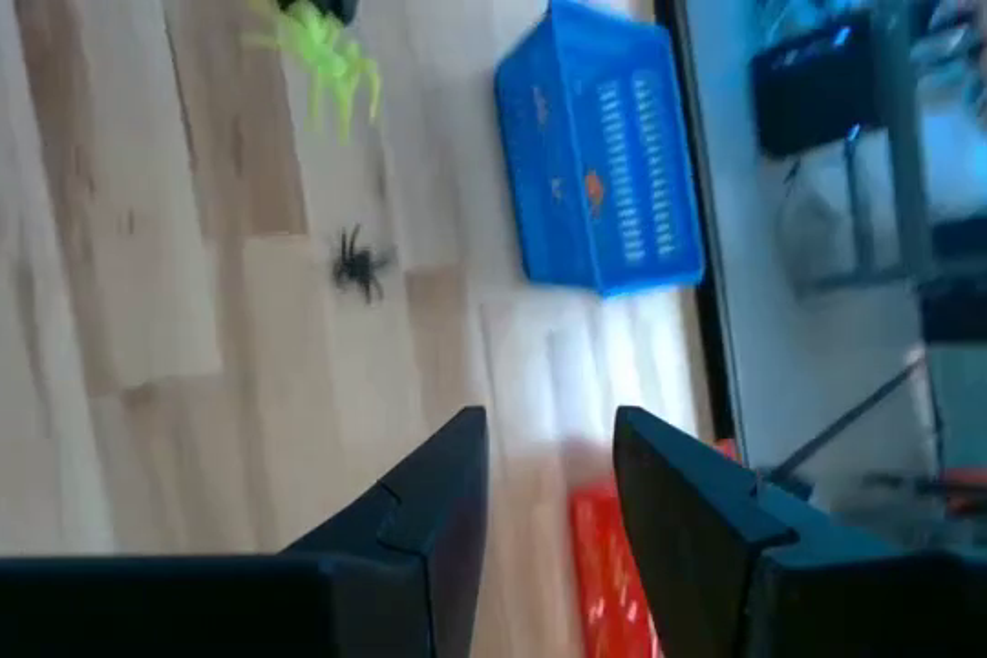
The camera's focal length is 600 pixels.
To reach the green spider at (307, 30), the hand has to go left.
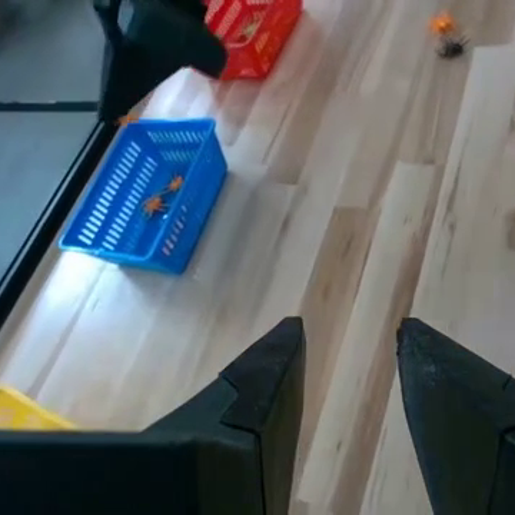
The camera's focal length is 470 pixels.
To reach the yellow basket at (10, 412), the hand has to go left.
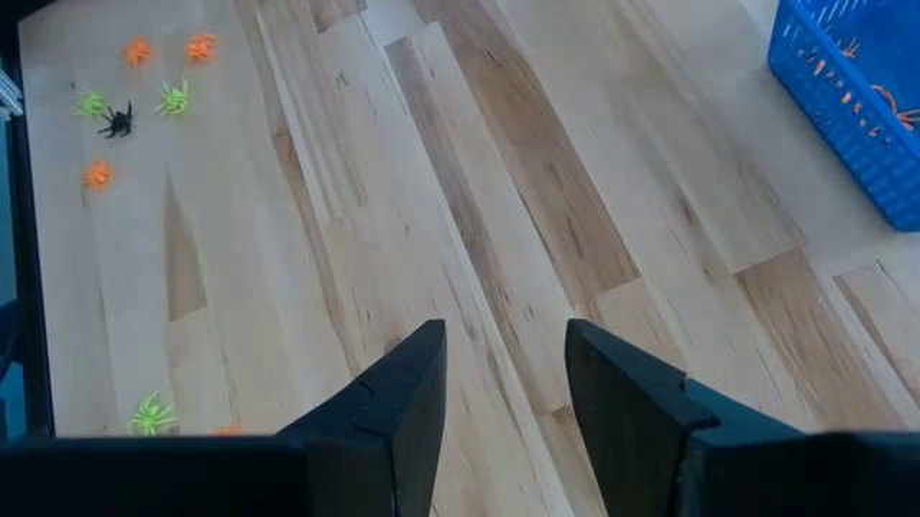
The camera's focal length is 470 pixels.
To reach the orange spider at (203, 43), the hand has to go left.
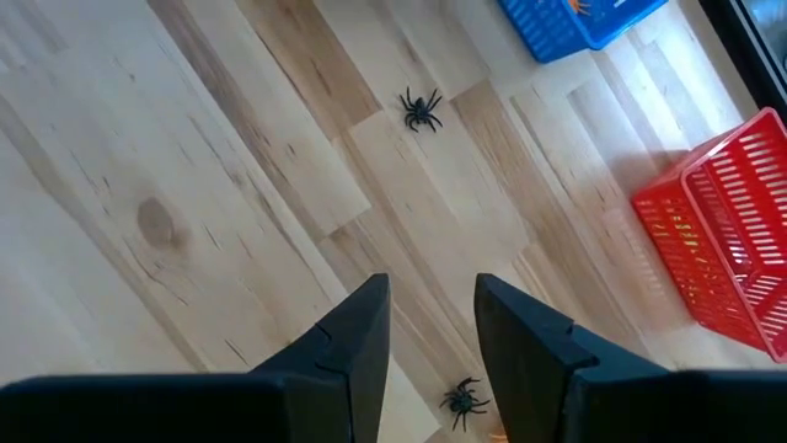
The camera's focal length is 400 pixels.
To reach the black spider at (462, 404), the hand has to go right.
